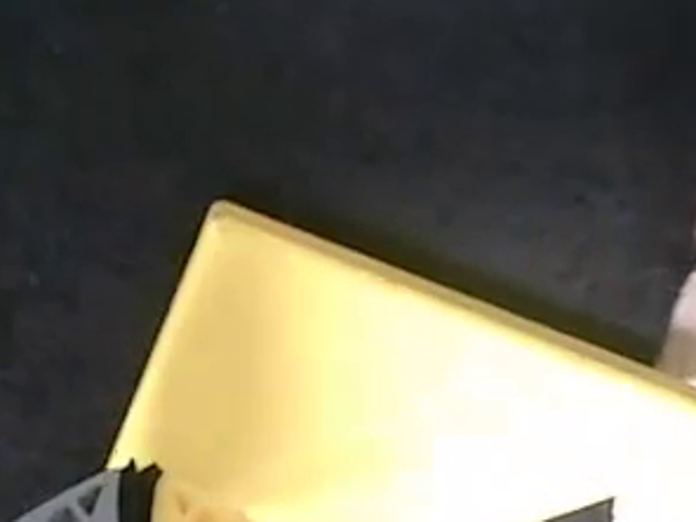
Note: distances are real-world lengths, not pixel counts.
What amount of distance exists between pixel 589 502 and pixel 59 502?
0.065 meters

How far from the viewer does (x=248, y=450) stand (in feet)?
0.428

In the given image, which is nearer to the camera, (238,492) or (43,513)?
(43,513)

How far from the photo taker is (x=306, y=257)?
0.123 meters

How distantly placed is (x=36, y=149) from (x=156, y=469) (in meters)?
0.042

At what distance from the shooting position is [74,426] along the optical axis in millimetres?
127

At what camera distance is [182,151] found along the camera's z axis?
119 millimetres

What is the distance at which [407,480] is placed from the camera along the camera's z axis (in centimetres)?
13.4

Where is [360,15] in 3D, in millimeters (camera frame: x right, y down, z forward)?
(1, -26, 117)

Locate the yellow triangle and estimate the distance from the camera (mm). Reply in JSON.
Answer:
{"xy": [398, 429], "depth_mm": 131}

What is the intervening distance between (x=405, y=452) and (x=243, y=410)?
2.1cm

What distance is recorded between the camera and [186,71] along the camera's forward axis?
11.7 centimetres

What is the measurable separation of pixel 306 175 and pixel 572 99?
1.15 inches

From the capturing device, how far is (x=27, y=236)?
0.395 ft

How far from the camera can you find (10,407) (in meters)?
0.126

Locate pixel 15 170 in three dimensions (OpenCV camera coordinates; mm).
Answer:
(-37, -10, 118)
